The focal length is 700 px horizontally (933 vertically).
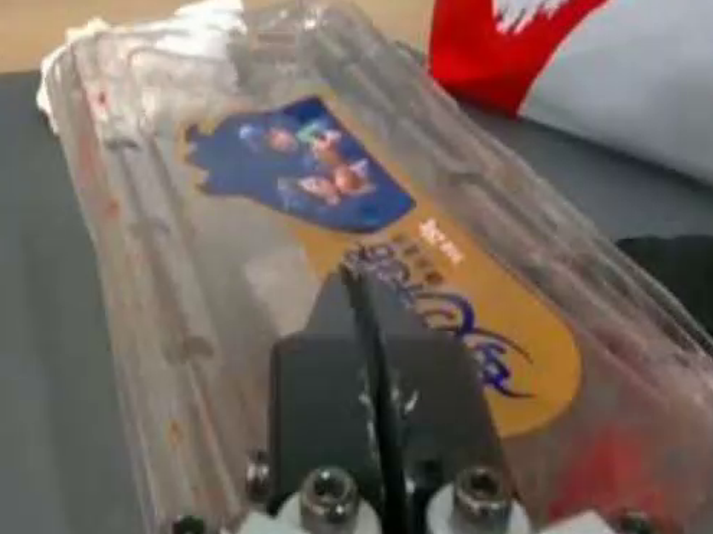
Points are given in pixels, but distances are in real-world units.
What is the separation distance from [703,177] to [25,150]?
11.26 inches

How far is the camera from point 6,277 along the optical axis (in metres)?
0.19

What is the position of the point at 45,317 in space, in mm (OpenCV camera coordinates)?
(-84, 10, 182)

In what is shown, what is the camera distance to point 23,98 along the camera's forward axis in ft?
1.02

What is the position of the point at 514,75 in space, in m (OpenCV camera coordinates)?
(0.079, -0.072, 0.366)

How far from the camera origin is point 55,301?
7.42 inches

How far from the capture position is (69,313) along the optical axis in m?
0.18

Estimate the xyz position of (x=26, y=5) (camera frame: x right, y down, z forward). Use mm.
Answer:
(-227, -135, 469)

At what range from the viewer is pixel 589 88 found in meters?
0.34

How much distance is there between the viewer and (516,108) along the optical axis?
373 millimetres

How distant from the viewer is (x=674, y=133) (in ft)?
1.04

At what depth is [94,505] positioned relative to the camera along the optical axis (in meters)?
0.14

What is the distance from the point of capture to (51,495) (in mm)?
135
